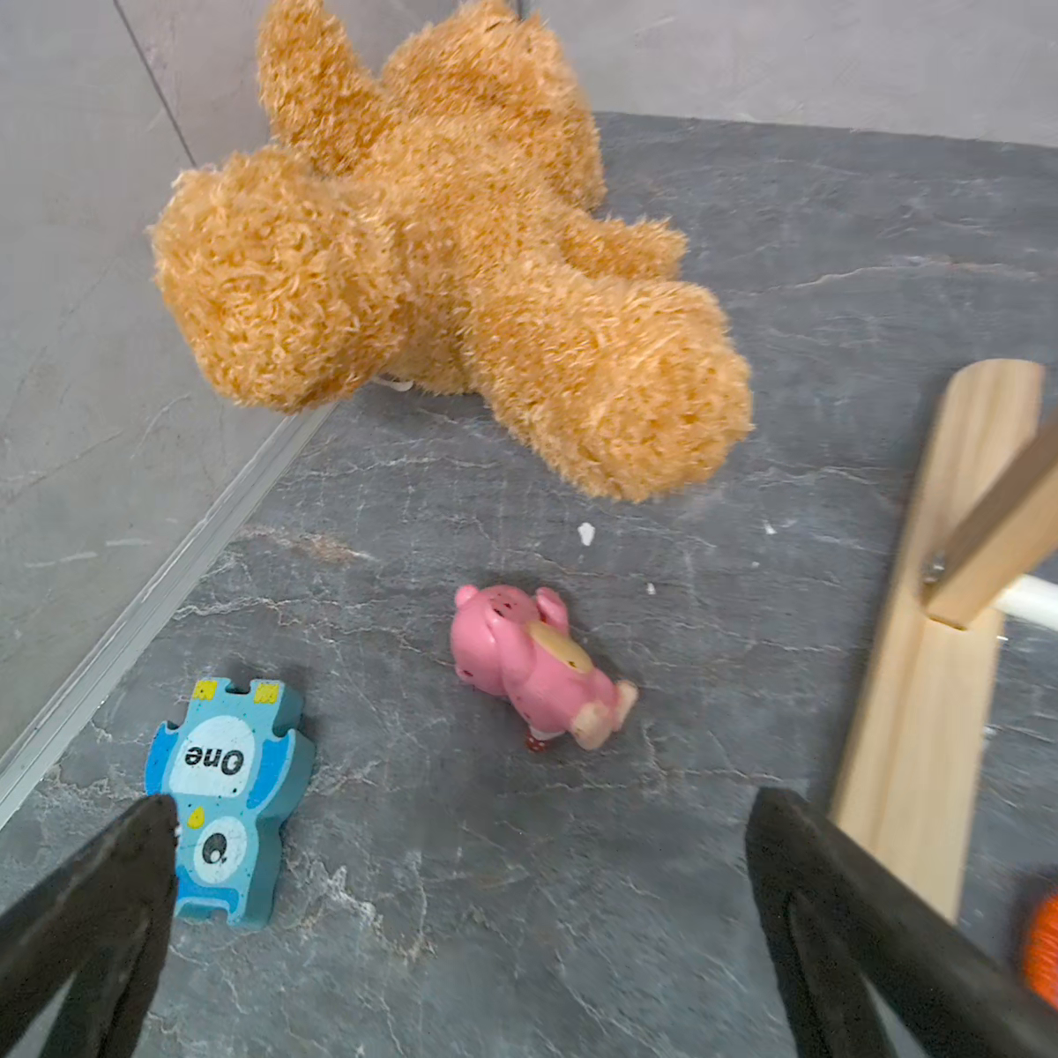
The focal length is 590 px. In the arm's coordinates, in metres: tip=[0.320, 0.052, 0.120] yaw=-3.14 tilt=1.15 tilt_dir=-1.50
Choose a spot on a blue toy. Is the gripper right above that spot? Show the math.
Blue toy: at (233, 762)
Going straight down, the gripper lands at: (517, 922)
Gap right in the picture: about -0.094 m
Gap up in the picture: about 0.043 m
Picture right, in the arm's axes = (cos(yaw), sin(yaw)) = (cos(-3.14), sin(-3.14)) = (-1.000, -0.002)
Picture up, in the arm's axes = (-sin(yaw), cos(yaw)) = (0.002, -1.000)
Move = gap right * picture right + gap up * picture up = -0.094 * (-1.000, -0.002) + 0.043 * (0.002, -1.000) = (0.094, -0.043) m
Target = tip + move = (0.320, 0.052) + (0.094, -0.043) = (0.414, 0.009) m
Distance to move = sqrt(0.094^2 + (-0.043)^2) = 0.103 m
Lined up (within 0.02 m)? 0.103 >= 0.02, so no
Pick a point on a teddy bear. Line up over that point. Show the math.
Teddy bear: at (398, 248)
Going straight down, the gripper lands at: (517, 922)
Gap right in the picture: about -0.021 m
Gap up in the picture: about 0.166 m
Picture right, in the arm's axes = (cos(yaw), sin(yaw)) = (cos(-3.14), sin(-3.14)) = (-1.000, -0.002)
Picture up, in the arm's axes = (-sin(yaw), cos(yaw)) = (0.002, -1.000)
Move = gap right * picture right + gap up * picture up = -0.021 * (-1.000, -0.002) + 0.166 * (0.002, -1.000) = (0.021, -0.166) m
Target = tip + move = (0.320, 0.052) + (0.021, -0.166) = (0.341, -0.114) m
Distance to move = sqrt(0.021^2 + (-0.166)^2) = 0.167 m
Lined up already (within 0.02 m)? 0.167 >= 0.02, so no
